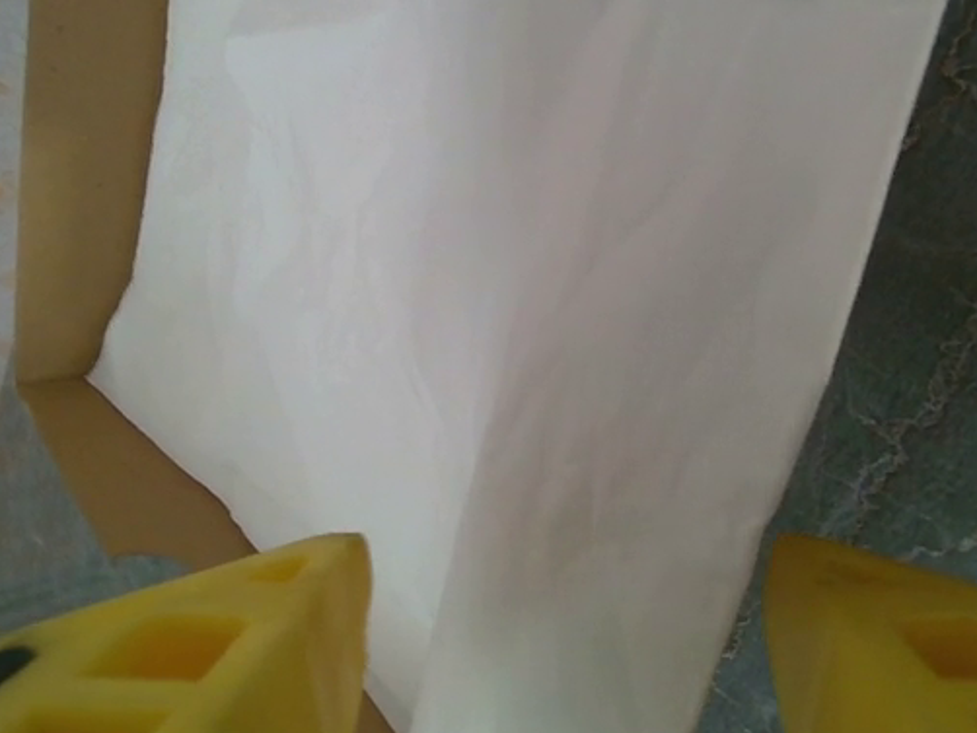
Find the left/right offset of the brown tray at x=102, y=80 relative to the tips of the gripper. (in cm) left: 14.6 centimeters
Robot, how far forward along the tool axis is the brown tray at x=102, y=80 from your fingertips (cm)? 17.2 centimeters
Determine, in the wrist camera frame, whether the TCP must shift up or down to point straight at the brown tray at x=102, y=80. up
